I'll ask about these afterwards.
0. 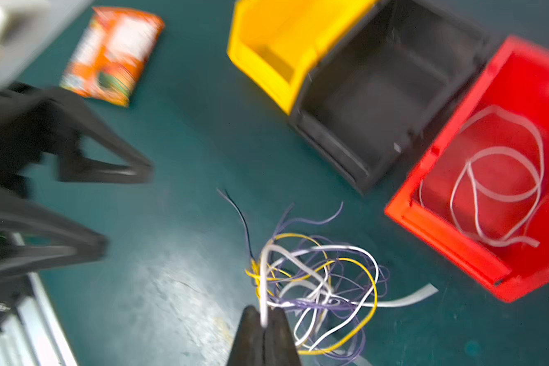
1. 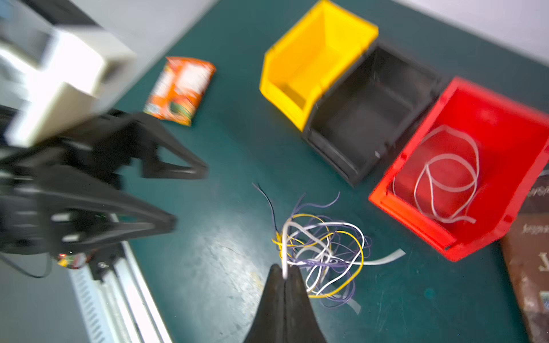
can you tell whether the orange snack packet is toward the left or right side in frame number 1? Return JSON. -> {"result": "left"}
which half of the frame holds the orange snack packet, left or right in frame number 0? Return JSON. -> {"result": "left"}
